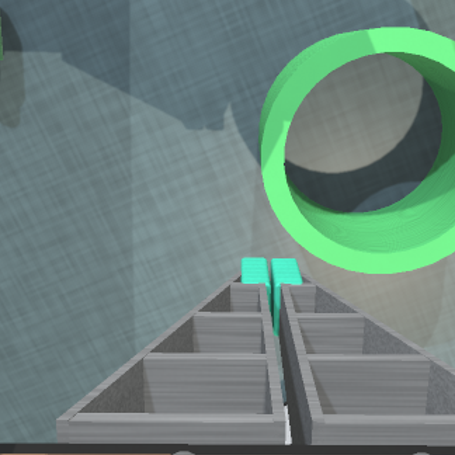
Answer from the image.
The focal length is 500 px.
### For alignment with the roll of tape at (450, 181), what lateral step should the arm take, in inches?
Estimate: 3.2 in right.

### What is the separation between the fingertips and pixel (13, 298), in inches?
6.4 in in a straight line.

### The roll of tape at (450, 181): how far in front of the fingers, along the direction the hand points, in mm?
Approx. 65 mm.

